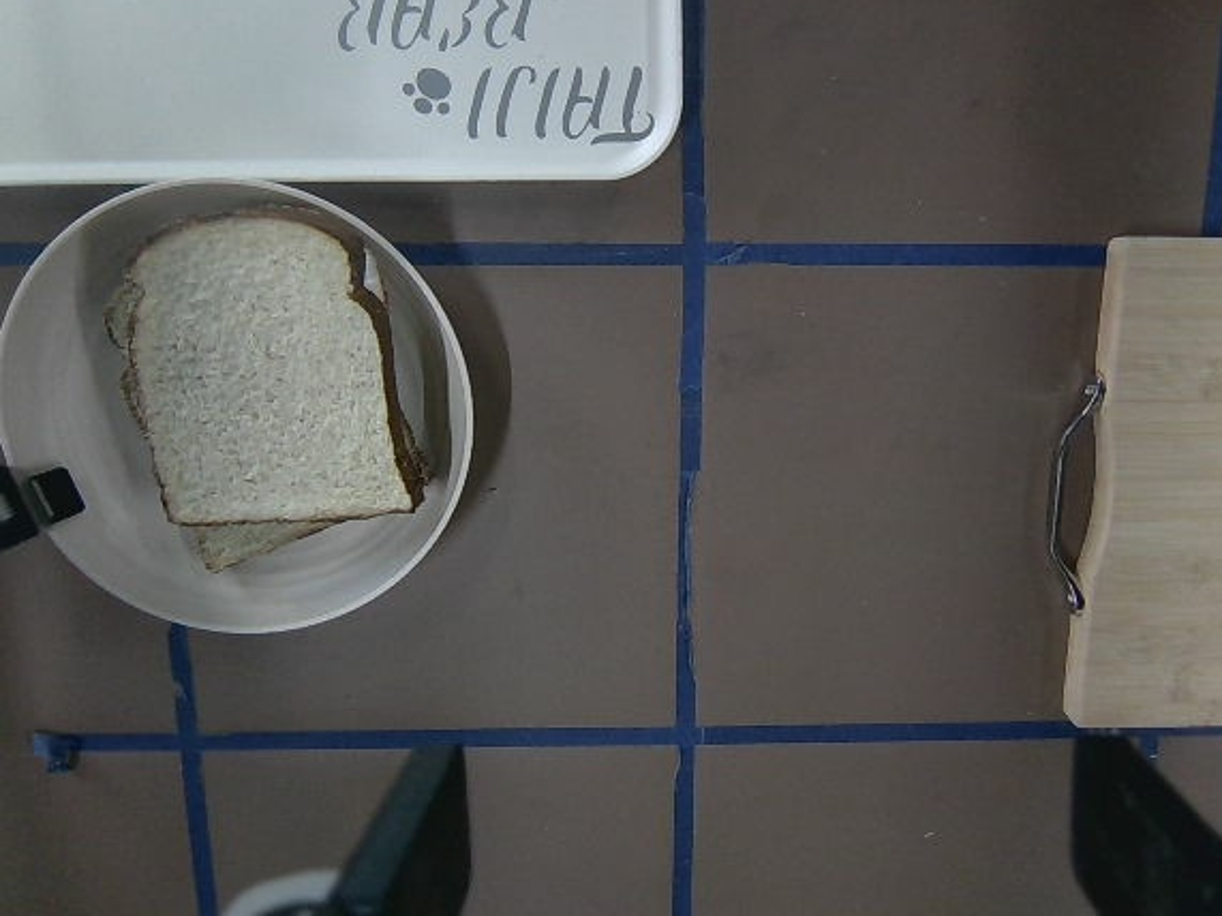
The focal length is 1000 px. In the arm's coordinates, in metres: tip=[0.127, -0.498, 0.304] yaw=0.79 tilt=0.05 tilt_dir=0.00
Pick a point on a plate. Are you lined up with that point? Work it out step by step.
Plate: pixel (65, 418)
Going straight down, the gripper lands at: (691, 428)
Gap right in the image ≈ -0.282 m
Gap up in the image ≈ 0.015 m
Image right, in the arm's axes = (cos(yaw), sin(yaw)) = (cos(0.79), sin(0.79)) = (0.704, 0.710)
Image up, in the arm's axes = (-sin(yaw), cos(yaw)) = (-0.710, 0.704)
Move = gap right × image right + gap up × image up = -0.282 × (0.704, 0.710) + 0.015 × (-0.710, 0.704) = (-0.209, -0.190) m
Goal = tip + move = (0.127, -0.498) + (-0.209, -0.190) = (-0.082, -0.688) m
Distance to move = √((-0.209)² + (-0.190)²) = 0.282 m
Lined up (within 0.02 m)? 0.282 ≥ 0.02, so no
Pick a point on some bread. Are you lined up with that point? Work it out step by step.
Bread: pixel (249, 328)
Going straight down, the gripper lands at: (691, 428)
Gap right in the image ≈ -0.185 m
Gap up in the image ≈ 0.055 m
Image right, in the arm's axes = (cos(yaw), sin(yaw)) = (cos(0.79), sin(0.79)) = (0.704, 0.710)
Image up, in the arm's axes = (-sin(yaw), cos(yaw)) = (-0.710, 0.704)
Move = gap right × image right + gap up × image up = -0.185 × (0.704, 0.710) + 0.055 × (-0.710, 0.704) = (-0.169, -0.093) m
Goal = tip + move = (0.127, -0.498) + (-0.169, -0.093) = (-0.042, -0.591) m
Distance to move = √((-0.169)² + (-0.093)²) = 0.193 m
Lined up (within 0.02 m)? 0.193 ≥ 0.02, so no
